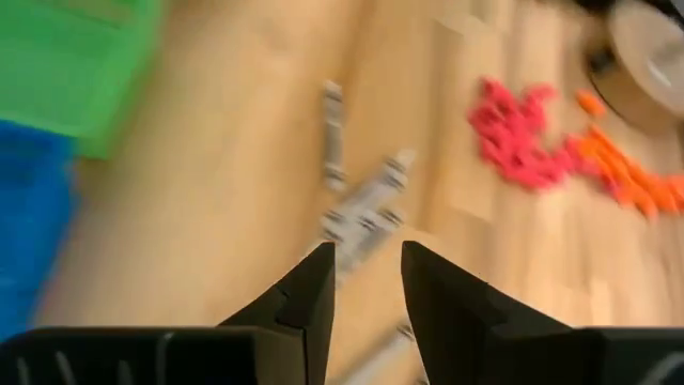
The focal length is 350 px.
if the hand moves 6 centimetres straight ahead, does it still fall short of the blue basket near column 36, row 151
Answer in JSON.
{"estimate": false}
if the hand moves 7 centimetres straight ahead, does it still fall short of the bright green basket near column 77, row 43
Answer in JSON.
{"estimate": true}
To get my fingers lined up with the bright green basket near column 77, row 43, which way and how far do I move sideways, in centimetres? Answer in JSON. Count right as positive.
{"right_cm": -17}
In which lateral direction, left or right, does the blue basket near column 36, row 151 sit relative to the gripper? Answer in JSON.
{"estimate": "left"}
